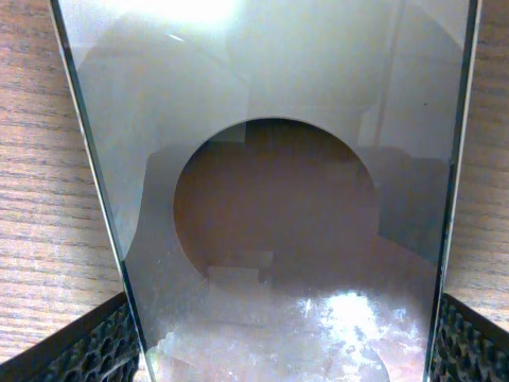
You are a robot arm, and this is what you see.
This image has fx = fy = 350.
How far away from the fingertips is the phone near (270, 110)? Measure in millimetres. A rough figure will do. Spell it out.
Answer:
fifty-six millimetres
